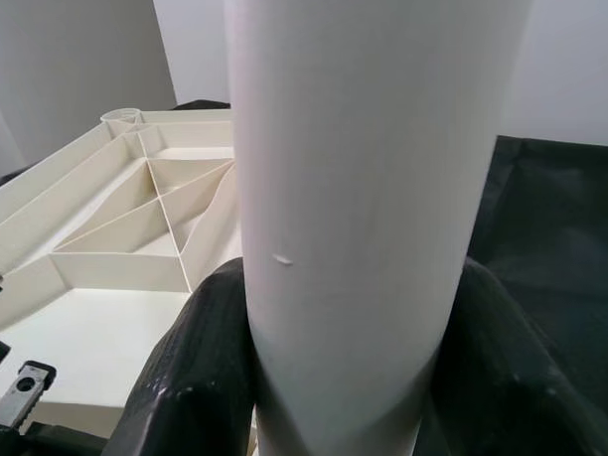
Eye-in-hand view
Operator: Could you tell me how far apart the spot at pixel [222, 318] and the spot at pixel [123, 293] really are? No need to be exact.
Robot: roughly 28 cm
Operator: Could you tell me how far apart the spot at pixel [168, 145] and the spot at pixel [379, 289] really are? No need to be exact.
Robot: roughly 55 cm
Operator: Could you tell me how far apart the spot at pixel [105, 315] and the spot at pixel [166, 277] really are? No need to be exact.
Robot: roughly 5 cm
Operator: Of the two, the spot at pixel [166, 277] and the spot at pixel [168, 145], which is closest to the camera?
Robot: It's the spot at pixel [166, 277].
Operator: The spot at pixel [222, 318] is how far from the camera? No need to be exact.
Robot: It's about 6 cm away.
